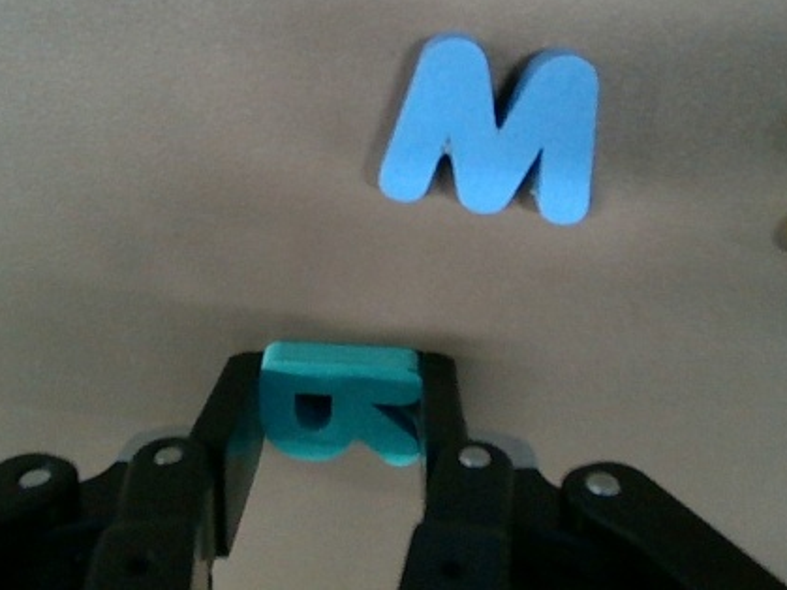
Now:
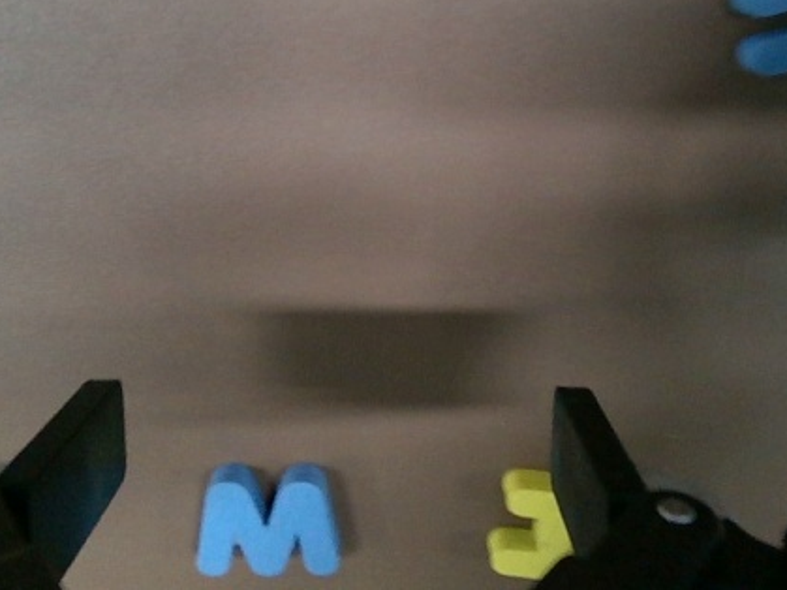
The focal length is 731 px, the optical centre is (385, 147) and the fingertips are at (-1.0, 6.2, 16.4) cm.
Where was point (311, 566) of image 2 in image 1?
[549, 207]
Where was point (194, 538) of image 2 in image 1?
[383, 131]
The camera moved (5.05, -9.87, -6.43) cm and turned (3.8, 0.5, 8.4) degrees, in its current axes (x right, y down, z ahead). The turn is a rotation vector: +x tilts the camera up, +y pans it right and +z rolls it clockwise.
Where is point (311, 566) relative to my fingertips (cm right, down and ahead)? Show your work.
In image 1: (549, 207)
Lens distortion: small
With the camera's turn undone = (549, 207) rotated by (-3.8, -0.5, -8.4) degrees = (554, 231)
Disparity in y = 231 - 566 = -335 px
Pixels from centre = 231 - 147 = 84 px
Depth = (focal length * move down - pixels from centre * move ahead) / disparity = (731 * (-9.87) - 84 * (-6.43)) / (-335) = (-7214.97 - (-540.12)) / (-335) = -6674.85 / (-335) = 19.9 cm
Right of the camera = (x - centre x) * depth / focal length = (311 - 385) * 19.9 / 731 = -2.0 cm
Down from the camera = (y - centre y) * depth / focal length = (566 - 147) * 19.9 / 731 = 11.4 cm
From the fingertips = (right, down, depth) - fingertips = (-2.0, 11.4, 19.9) - (-1.0, 6.2, 16.4) = (-1.0, 5.2, 3.5) cm
Would closing now pinch that exact spot? no
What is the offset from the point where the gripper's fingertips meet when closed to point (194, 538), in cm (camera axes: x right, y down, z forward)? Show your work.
In image 1: (383, 131)
Lens distortion: small
With the camera's turn undone = (383, 131) rotated by (-3.8, -0.5, -8.4) degrees = (378, 180)
Disparity in y = 180 - 538 = -358 px
Pixels from centre = 180 - 147 = 33 px
Depth = (focal length * move down - pixels from centre * move ahead) / disparity = (731 * (-9.87) - 33 * (-6.43)) / (-358) = (-7214.97 - (-212.19)) / (-358) = -7002.78 / (-358) = 19.6 cm
Right of the camera = (x - centre x) * depth / focal length = (194 - 385) * 19.6 / 731 = -5.1 cm
Down from the camera = (y - centre y) * depth / focal length = (538 - 147) * 19.6 / 731 = 10.5 cm
From the fingertips = (right, down, depth) - fingertips = (-5.1, 10.5, 19.6) - (-1.0, 6.2, 16.4) = (-4.1, 4.3, 3.2) cm
Would closing now pinch that exact spot? no
